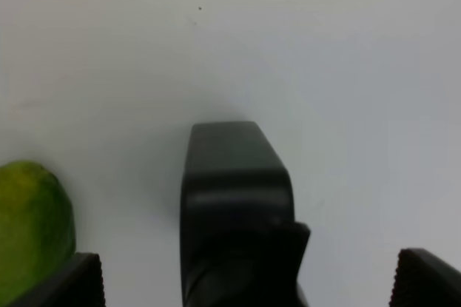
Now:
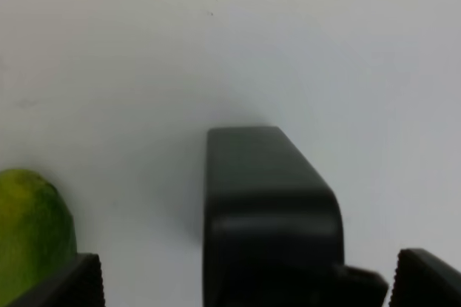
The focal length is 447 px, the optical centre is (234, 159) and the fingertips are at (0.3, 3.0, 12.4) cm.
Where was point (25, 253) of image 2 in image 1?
[30, 232]
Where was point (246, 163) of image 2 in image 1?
[219, 149]
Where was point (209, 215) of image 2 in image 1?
[184, 191]
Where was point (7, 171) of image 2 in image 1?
[14, 162]
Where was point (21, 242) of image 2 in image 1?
[27, 223]
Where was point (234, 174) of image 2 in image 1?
[208, 156]
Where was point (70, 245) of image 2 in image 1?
[70, 230]
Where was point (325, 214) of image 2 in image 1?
[279, 188]
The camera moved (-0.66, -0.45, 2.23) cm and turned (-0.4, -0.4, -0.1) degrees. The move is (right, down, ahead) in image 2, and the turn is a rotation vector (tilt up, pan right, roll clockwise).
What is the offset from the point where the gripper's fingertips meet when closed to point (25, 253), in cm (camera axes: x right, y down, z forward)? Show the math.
Match in image 1: (30, 232)
Lens distortion: small
Corrected for the turn = (30, 232) rotated by (0.4, 0.4, 0.1) degrees = (34, 228)
Shift in y = 228 - 253 = -25 px
Pixels from centre = 228 - 159 = 69 px
Depth = (focal length · move down - pixels from centre · move ahead) / shift = (447 · (-0.45) - 69 · 2.23) / (-25) = (-201.15 - 153.87) / (-25) = -355.02 / (-25) = 14.2 cm
Right of the camera = (x - centre x) · depth / focal length = (25 - 234) · 14.2 / 447 = -6.6 cm
Down from the camera = (y - centre y) · depth / focal length = (253 - 159) · 14.2 / 447 = 3.0 cm
Offset = (right, down, depth) - fingertips = (-6.6, 3.0, 14.2) - (0.3, 3.0, 12.4) = (-6.9, 0.0, 1.8) cm
Between the fingers? no
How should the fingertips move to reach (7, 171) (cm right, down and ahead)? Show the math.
Match in image 1: (14, 162)
Lens distortion: small, but the shift is too small to rely on once the turn is undone
Depth by eye ≈ 17.7 cm
Right of the camera ≈ -8.8 cm
Down from the camera ≈ 0.5 cm
Offset = (right, down, depth) - fingertips = (-8.8, 0.5, 17.7) - (0.3, 3.0, 12.4) = (-9.1, -2.5, 5.3) cm
Between the fingers? no
